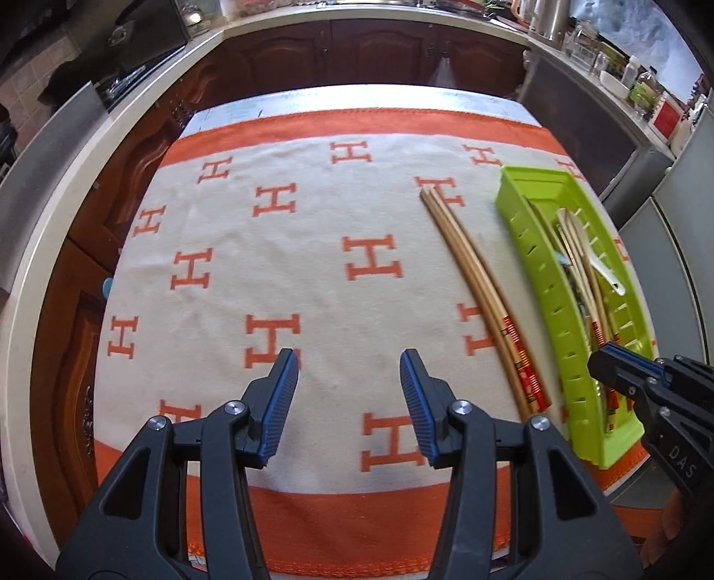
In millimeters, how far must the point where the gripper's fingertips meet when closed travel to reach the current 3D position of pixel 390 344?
79

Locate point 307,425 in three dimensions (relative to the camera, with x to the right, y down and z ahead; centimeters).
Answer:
(-3.0, 10.4, 17.6)

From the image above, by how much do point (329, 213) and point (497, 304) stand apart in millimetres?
175

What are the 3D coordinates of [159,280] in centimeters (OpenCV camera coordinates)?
(-19.5, 0.0, 23.2)

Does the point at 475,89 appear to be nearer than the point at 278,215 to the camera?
No

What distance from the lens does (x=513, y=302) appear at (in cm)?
21.3

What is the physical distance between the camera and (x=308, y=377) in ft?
0.631

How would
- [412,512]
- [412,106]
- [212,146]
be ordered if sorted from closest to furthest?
1. [412,512]
2. [212,146]
3. [412,106]

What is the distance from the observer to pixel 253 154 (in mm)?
310

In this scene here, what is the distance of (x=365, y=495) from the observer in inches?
5.92

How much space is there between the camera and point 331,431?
6.85 inches

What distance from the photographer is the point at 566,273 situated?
8.20 inches

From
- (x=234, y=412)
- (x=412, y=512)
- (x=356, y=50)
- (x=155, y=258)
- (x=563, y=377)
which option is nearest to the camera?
(x=234, y=412)

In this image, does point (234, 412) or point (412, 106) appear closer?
point (234, 412)

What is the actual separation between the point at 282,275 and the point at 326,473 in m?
0.163

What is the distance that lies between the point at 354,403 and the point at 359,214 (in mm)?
168

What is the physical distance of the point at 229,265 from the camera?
0.777 feet

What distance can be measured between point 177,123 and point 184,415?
59.5 cm

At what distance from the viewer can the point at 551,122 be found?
2.030ft

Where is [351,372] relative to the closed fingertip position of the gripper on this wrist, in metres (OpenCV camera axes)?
(0.002, 0.032, 0.063)

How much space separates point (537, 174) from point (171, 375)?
0.415 m

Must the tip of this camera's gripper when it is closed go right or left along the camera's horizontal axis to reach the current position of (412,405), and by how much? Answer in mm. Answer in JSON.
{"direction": "right", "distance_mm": 24}

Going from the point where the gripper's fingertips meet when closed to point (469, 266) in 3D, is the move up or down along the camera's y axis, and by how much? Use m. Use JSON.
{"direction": "up", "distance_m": 0.047}

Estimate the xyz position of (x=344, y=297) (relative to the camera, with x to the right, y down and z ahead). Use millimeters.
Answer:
(-4, 14, 220)

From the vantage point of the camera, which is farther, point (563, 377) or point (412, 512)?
point (563, 377)

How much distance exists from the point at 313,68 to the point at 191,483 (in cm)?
105.4

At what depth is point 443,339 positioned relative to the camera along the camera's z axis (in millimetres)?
202
